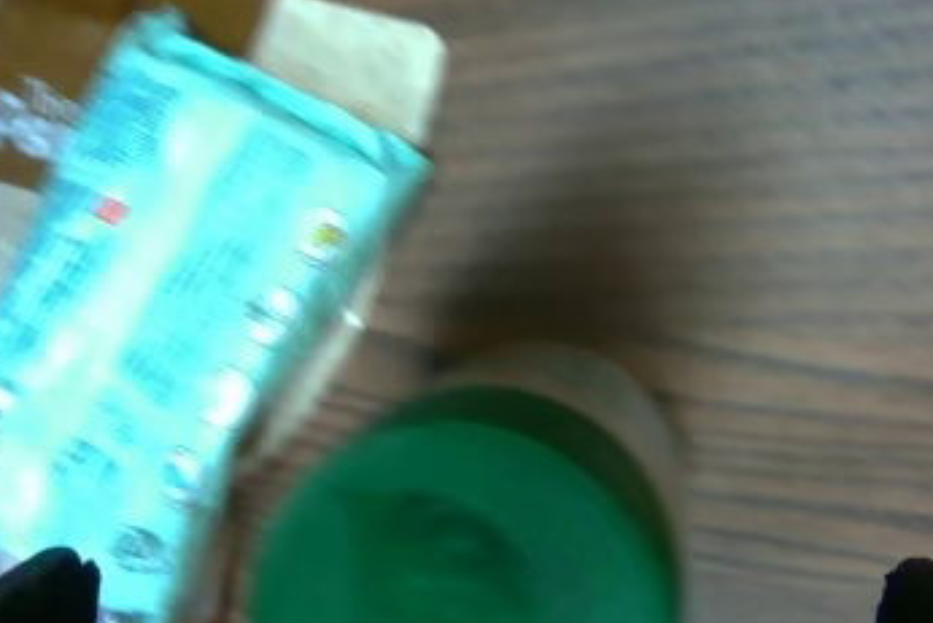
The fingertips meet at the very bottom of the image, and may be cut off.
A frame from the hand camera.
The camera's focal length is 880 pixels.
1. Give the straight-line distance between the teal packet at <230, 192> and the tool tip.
Approximately 11.9 cm.
